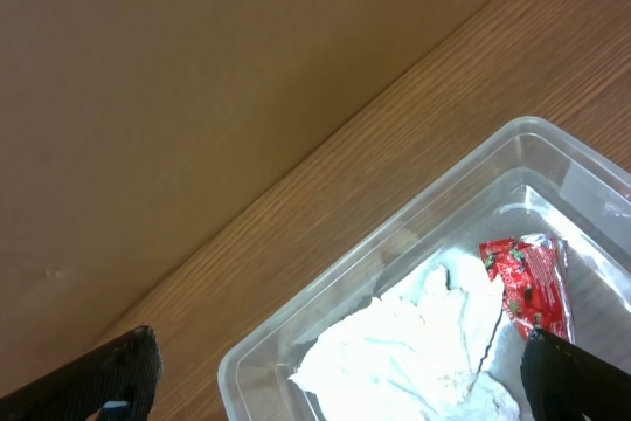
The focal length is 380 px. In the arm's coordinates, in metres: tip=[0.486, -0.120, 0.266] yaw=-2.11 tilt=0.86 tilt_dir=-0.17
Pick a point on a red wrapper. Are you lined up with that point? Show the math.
Red wrapper: pixel (525, 259)
Going straight down, the gripper lands at: (457, 350)
Offset right in the image ≈ 0.060 m
Offset up in the image ≈ 0.072 m
Image right, in the arm's axes = (cos(yaw), sin(yaw)) = (cos(-2.11), sin(-2.11)) = (-0.513, -0.858)
Image up, in the arm's axes = (-sin(yaw), cos(yaw)) = (0.858, -0.513)
Move = offset right × image right + offset up × image up = 0.060 × (-0.513, -0.858) + 0.072 × (0.858, -0.513) = (0.031, -0.088) m
Goal = tip + move = (0.486, -0.120) + (0.031, -0.088) = (0.517, -0.208) m
Length of the move = √(0.031² + (-0.088)²) = 0.093 m
Lined up (within 0.02 m)? 0.093 ≥ 0.02, so no
